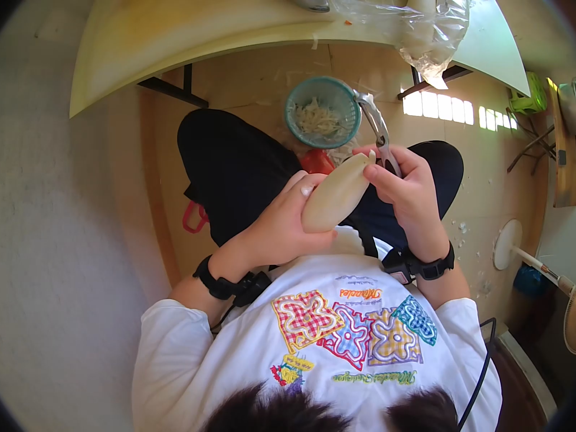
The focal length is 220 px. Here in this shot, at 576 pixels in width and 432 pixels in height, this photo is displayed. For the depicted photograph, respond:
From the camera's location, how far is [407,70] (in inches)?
33.30

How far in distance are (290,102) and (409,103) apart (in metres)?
0.641

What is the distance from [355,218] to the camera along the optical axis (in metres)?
0.415

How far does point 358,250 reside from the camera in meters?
0.338

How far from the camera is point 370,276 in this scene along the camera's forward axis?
0.915 ft

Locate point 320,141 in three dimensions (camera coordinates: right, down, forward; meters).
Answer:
(0.112, -0.254, 0.724)

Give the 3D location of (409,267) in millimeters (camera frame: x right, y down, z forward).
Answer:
(174, 73, 276)

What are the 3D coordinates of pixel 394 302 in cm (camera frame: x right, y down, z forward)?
(12.9, 10.3, 23.0)

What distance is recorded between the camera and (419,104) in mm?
859

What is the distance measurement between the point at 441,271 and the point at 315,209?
0.660 ft

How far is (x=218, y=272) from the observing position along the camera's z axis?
273 millimetres

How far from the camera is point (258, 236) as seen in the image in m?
0.255

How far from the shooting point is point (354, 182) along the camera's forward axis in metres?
0.211

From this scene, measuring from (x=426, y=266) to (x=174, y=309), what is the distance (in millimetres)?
345

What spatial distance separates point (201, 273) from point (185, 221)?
0.899 m

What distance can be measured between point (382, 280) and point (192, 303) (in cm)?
26.6

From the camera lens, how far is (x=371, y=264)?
0.307m

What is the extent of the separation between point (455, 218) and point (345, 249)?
1137 millimetres
